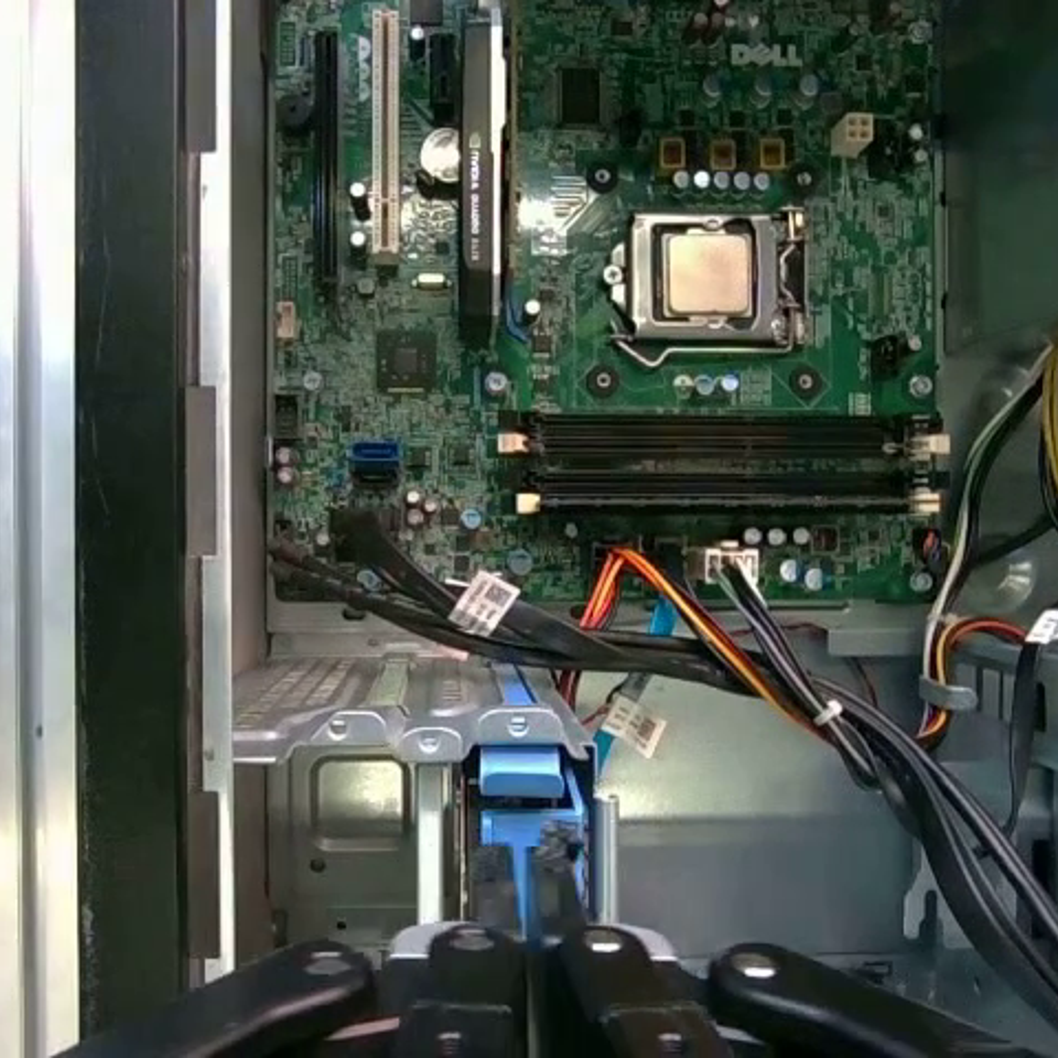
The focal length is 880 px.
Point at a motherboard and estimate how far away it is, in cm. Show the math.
Position in the image: (605, 296)
Edges: (272, 301), (937, 301)
Size in the image = 937 - 272 = 665 px
True size ≈ 24.5 cm
Distance from the camera = focal length × true size / size in the image = 880 × 24.5 / 665 = 32.4 cm
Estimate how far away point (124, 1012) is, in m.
0.156
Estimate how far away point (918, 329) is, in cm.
32.1
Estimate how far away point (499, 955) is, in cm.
10.8
